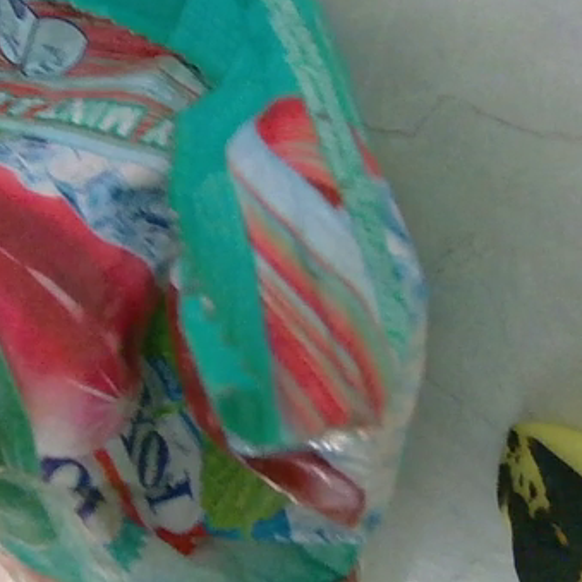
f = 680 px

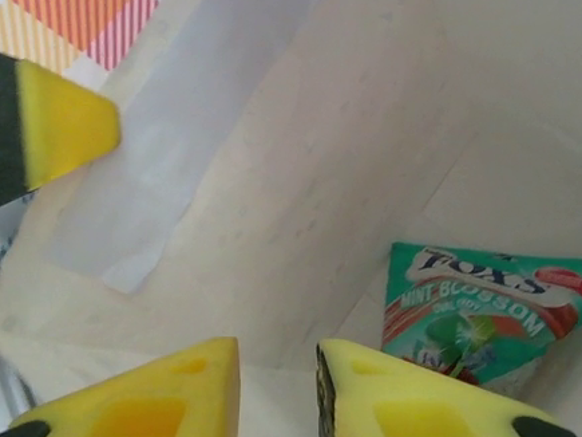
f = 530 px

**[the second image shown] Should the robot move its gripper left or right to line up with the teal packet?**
Right.

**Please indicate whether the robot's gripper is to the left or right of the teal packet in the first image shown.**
Right.

